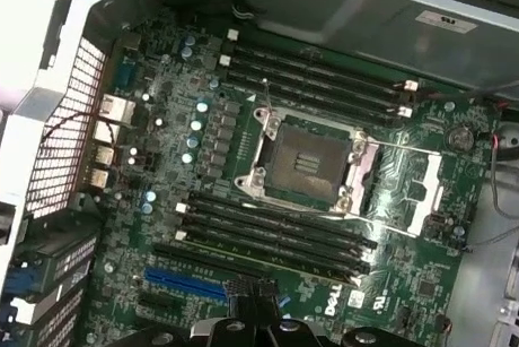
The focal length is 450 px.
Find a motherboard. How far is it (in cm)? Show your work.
Location: (260, 153)
Opposite edges: (88, 178), (468, 228)
Span in the image = √((468 − 88)² + (228 − 178)²) = 383 px
Actual span ≈ 30.4 cm
Depth = focal length × actual span ÷ span in the image = 450 × 30.4 ÷ 383 = 35.7 cm
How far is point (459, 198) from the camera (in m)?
0.358
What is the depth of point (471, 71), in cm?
31.7
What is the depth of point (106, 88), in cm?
32.5
